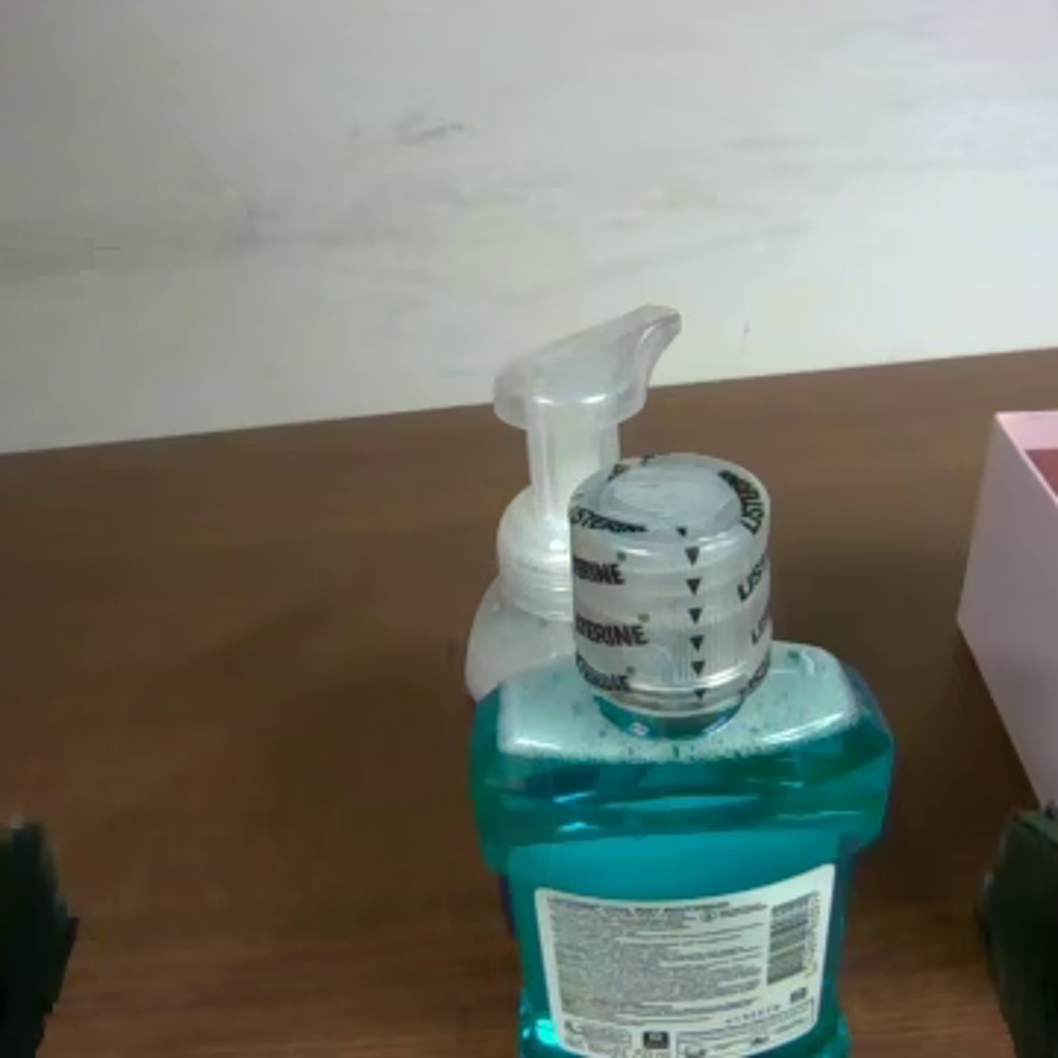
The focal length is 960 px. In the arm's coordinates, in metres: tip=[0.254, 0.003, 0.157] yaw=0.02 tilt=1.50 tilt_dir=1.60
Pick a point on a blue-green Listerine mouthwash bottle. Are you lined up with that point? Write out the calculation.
Blue-green Listerine mouthwash bottle: at (683, 753)
Going straight down, the gripper lands: below the image
Error right in the image ~ 0.022 m
Error up in the image ~ 0.051 m
Image right, in the arm's axes = (cos(yaw), sin(yaw)) = (cos(0.02), sin(0.02)) = (1.000, 0.020)
Image up, in the arm's axes = (-sin(yaw), cos(yaw)) = (-0.020, 1.000)
Move = error right * image right + error up * image up = 0.022 * (1.000, 0.020) + 0.051 * (-0.020, 1.000) = (0.021, 0.051) m
Goal = tip + move = (0.254, 0.003) + (0.021, 0.051) = (0.275, 0.054) m
Distance to move = sqrt(0.021**2 + 0.051**2) = 0.055 m
Lined up (within 0.02 m)? 0.055 >= 0.02, so no
